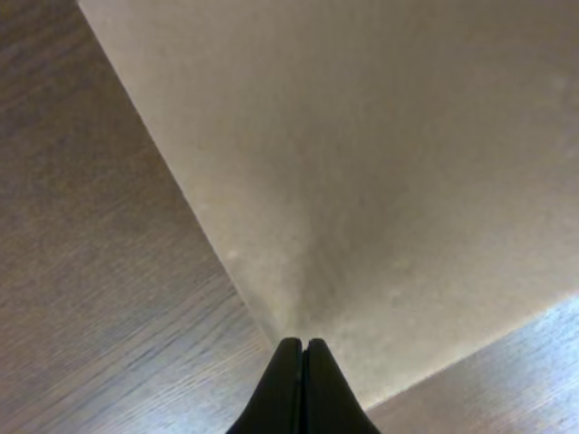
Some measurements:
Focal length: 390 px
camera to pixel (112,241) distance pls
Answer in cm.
22.3 centimetres
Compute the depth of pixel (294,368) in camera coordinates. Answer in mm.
75 millimetres
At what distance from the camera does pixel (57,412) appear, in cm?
24.3 centimetres
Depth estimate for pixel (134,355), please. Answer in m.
0.238 metres
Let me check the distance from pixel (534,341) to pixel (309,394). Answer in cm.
25.3 centimetres
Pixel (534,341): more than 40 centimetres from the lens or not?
no
